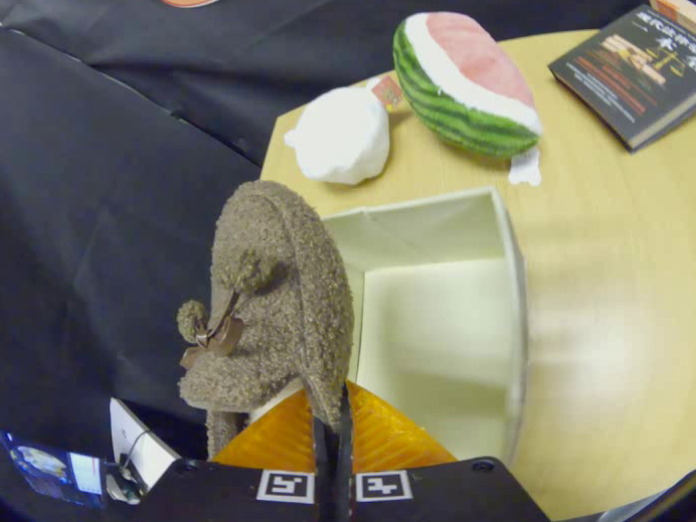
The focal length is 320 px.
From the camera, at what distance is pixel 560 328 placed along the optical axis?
10.36 inches

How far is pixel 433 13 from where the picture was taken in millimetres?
314

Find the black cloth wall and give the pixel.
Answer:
(32, 207)

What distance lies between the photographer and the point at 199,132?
0.800 meters

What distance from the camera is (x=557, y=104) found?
0.322 m

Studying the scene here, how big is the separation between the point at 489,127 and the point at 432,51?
0.127 meters

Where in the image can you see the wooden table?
(636, 308)

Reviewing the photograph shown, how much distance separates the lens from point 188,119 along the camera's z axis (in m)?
0.771

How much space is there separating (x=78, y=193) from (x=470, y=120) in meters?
0.863

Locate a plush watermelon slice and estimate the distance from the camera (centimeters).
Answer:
(467,84), 27.3 centimeters

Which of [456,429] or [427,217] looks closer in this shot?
[427,217]

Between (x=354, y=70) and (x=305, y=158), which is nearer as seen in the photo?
(x=305, y=158)

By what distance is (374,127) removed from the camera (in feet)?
1.254

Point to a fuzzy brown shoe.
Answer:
(274, 298)

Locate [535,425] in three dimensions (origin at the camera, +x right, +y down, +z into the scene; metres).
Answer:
(0.186, 0.192, 0.239)

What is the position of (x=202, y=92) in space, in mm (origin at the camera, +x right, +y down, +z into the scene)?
(-380, -499, 670)

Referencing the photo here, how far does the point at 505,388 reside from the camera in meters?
0.259

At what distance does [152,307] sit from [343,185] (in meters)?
0.675

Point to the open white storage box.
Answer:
(515, 298)

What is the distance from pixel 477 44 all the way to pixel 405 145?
0.688 feet

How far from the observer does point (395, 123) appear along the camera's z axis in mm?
474

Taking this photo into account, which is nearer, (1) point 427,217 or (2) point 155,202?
(1) point 427,217
